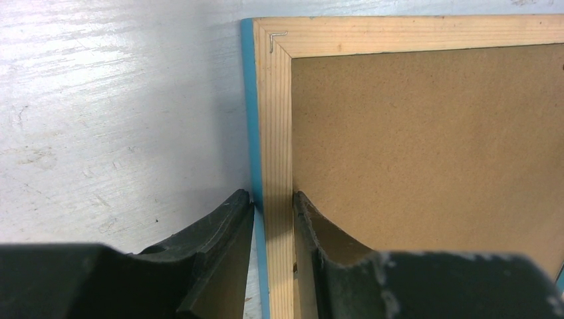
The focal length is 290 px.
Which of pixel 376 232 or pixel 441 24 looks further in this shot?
pixel 376 232

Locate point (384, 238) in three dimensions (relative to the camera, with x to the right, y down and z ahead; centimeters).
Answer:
(6.8, 5.0, 18.9)

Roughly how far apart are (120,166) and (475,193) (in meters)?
0.225

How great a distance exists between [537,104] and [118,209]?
0.858 feet

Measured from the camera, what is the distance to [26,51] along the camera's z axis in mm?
98

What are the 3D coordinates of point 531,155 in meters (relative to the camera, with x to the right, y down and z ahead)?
(0.188, -0.006, 0.213)

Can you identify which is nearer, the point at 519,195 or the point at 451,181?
the point at 451,181

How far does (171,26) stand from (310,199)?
0.104 metres

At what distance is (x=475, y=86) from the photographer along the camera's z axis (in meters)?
0.164

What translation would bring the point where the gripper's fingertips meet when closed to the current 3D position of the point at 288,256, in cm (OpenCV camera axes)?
(0.9, 3.5, 1.0)

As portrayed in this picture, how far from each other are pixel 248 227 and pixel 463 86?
0.463ft

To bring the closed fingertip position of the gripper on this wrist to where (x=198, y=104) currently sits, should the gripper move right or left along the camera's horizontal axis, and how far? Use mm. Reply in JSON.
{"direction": "left", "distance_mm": 30}

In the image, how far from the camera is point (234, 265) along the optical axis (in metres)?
0.095

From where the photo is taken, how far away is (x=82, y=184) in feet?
0.396

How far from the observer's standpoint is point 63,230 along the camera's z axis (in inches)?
4.94

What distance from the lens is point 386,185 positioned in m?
0.172

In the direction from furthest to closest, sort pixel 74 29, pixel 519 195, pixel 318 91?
pixel 519 195 > pixel 318 91 > pixel 74 29

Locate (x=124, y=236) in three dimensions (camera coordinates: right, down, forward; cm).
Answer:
(-7.4, 3.5, 13.6)

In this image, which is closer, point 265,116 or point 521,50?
point 265,116

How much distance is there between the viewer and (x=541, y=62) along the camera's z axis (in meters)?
0.174

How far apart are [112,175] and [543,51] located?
0.245 m

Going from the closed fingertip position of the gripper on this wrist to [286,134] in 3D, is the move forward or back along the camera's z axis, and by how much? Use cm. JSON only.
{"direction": "back", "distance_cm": 2.0}

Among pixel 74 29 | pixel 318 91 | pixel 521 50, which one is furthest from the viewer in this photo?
pixel 521 50

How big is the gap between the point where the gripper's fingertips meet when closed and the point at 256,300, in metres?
0.079

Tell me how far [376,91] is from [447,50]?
4.4 centimetres

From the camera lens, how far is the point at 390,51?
0.431 ft

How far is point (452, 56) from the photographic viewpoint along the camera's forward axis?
14.8 centimetres
